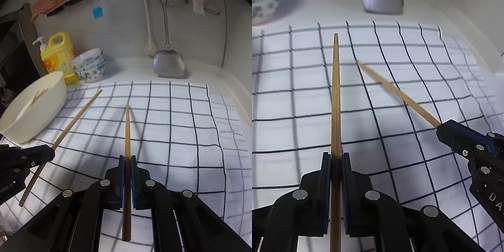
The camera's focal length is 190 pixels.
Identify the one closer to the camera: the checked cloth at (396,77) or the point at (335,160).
point at (335,160)
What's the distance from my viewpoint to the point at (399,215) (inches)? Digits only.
2.7
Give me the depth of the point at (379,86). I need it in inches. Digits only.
10.0
